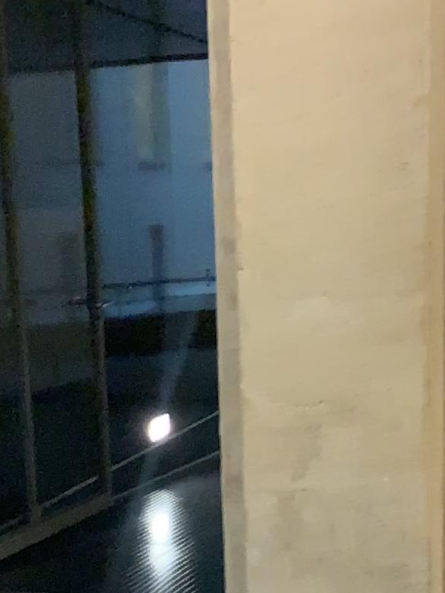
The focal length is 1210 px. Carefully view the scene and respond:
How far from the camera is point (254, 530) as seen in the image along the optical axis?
341cm

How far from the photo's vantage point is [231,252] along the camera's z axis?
338cm

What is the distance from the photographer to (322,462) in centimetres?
333

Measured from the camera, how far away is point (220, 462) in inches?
138

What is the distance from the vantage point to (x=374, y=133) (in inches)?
126

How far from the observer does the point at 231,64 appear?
10.9 ft

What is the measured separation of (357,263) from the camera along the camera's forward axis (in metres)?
3.25

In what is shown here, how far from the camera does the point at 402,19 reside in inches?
125

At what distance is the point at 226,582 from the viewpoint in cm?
348
